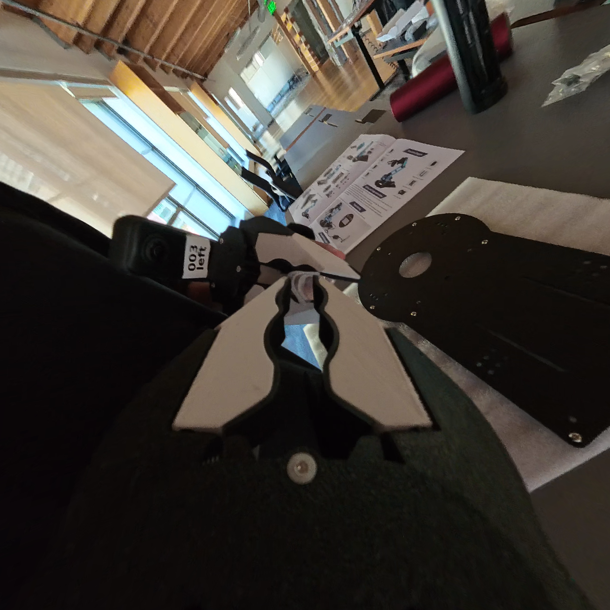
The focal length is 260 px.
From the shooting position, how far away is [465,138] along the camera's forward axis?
400 mm

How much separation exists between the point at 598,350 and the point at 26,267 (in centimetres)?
40.7

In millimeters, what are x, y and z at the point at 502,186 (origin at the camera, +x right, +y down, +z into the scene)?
(232, -139, 301)

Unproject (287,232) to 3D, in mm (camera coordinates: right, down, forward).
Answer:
(-13, -55, 191)

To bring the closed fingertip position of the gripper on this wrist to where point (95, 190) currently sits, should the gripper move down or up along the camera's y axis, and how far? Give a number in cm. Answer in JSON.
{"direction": "up", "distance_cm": 94.9}

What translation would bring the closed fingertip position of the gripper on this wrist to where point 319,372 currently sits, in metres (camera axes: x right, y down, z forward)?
(0.019, 0.104, 0.182)

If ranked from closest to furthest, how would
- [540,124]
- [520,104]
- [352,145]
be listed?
[540,124], [520,104], [352,145]

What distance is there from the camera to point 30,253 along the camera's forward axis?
19.9 centimetres

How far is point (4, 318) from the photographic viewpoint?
16.7cm

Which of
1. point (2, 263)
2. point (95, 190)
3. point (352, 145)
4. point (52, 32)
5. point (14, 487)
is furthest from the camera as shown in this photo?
point (52, 32)

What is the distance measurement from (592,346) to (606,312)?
0.03 m

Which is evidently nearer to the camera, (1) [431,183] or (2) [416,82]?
(1) [431,183]

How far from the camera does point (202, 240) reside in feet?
0.78

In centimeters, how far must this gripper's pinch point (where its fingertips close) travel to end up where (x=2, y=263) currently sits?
21.8

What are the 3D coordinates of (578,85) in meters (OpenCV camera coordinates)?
(0.322, -0.258, 0.302)

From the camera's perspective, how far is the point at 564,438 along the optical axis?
159mm

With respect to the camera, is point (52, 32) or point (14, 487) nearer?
point (14, 487)

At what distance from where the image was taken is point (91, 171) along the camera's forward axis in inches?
88.18

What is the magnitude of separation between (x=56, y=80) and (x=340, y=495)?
4207 mm

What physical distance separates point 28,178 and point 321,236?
7.692 feet

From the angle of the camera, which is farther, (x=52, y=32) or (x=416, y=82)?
(x=52, y=32)

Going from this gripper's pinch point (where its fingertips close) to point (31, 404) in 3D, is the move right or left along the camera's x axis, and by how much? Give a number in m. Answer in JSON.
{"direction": "left", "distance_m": 0.164}

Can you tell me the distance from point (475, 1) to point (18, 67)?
376.0cm

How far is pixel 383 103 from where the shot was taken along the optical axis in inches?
68.23

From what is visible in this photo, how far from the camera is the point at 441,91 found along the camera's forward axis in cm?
50.1

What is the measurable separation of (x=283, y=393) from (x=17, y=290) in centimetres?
23.6

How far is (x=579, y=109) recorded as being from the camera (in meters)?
0.29
